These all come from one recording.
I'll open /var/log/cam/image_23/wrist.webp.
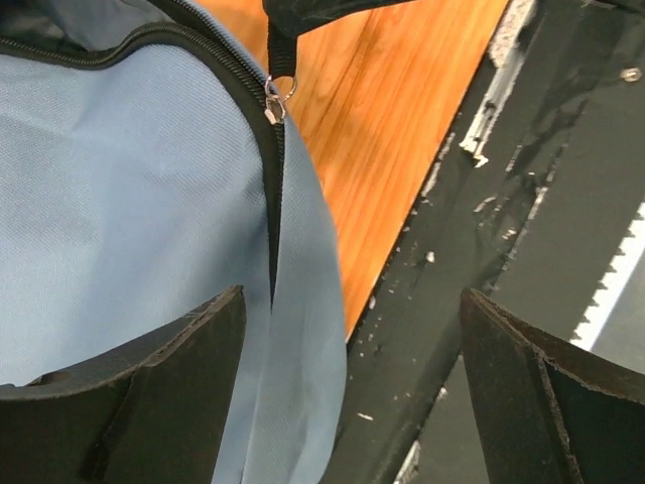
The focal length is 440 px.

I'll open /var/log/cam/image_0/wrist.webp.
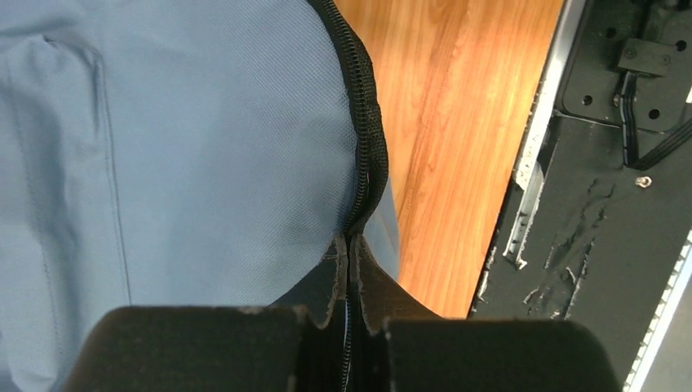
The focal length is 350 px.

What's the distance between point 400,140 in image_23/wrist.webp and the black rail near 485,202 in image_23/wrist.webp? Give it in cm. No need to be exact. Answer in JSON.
{"value_cm": 6}
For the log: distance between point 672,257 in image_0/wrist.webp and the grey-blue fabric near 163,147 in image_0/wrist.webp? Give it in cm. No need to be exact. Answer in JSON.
{"value_cm": 33}
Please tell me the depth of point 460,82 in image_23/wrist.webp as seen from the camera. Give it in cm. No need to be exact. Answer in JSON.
{"value_cm": 24}
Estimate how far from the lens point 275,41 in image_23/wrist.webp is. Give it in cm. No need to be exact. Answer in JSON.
{"value_cm": 14}
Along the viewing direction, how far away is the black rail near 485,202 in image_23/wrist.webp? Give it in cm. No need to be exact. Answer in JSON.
{"value_cm": 24}
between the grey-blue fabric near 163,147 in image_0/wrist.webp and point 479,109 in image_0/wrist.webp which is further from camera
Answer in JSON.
{"value": "point 479,109 in image_0/wrist.webp"}
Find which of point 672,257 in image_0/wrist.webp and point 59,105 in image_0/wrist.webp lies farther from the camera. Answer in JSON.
{"value": "point 672,257 in image_0/wrist.webp"}
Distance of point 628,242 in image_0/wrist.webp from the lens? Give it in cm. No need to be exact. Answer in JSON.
{"value_cm": 23}
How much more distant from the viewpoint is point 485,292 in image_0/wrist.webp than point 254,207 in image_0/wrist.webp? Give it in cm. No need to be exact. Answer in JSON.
{"value_cm": 7}
